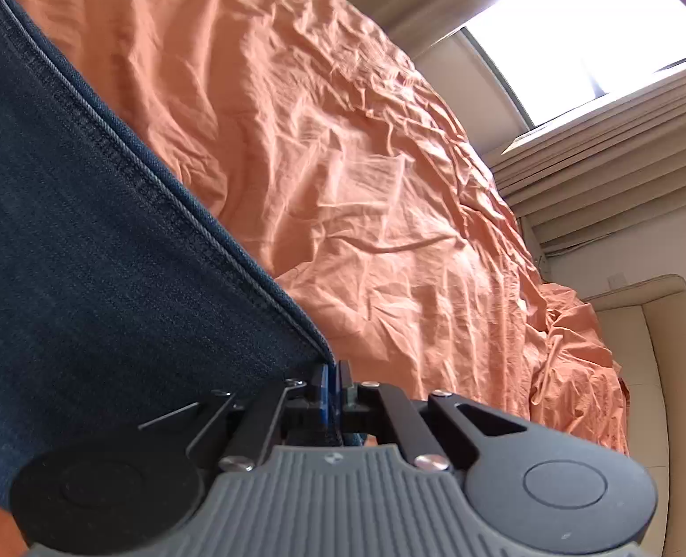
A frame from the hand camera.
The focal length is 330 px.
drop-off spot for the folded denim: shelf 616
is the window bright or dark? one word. bright
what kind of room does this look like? a bedroom
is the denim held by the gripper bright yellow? no, the denim is dark blue.
Please compute the straight-line distance between pixel column 334, row 128 and the wrinkled orange sheet near column 383, row 190. In cm, please. Use a full sentence. Taking depth into account, pixel column 334, row 128 and the wrinkled orange sheet near column 383, row 190 are 9.0 cm apart.
Depth of pixel column 354, row 262 minus depth of pixel column 155, row 431? In cm, please. Use a full sentence. The additional distance from the camera to pixel column 354, row 262, beyond pixel column 155, row 431, is 23.0 cm.
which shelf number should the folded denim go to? shelf 616
I want the one farther from the camera, pixel column 445, row 22 or the wrinkled orange sheet near column 383, row 190. Use a full sentence. Between pixel column 445, row 22 and the wrinkled orange sheet near column 383, row 190, the greater distance from the camera belongs to pixel column 445, row 22.
